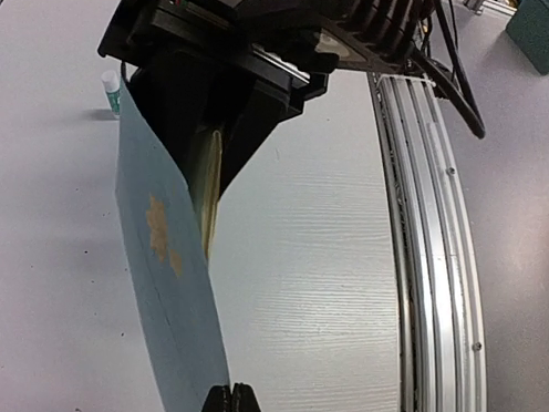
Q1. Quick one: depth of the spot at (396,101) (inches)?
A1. The spot at (396,101) sits about 21.5 inches away.

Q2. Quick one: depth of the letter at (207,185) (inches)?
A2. The letter at (207,185) sits about 6.0 inches away.

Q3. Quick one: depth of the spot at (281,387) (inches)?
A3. The spot at (281,387) sits about 14.7 inches away.

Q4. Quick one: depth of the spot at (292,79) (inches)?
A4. The spot at (292,79) sits about 6.8 inches away.

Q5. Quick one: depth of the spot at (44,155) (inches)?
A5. The spot at (44,155) sits about 17.2 inches away.

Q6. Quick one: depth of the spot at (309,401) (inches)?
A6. The spot at (309,401) sits about 14.6 inches away.

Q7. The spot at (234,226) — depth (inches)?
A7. Depth: 17.2 inches.

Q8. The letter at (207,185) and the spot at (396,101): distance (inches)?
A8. Roughly 18.8 inches.

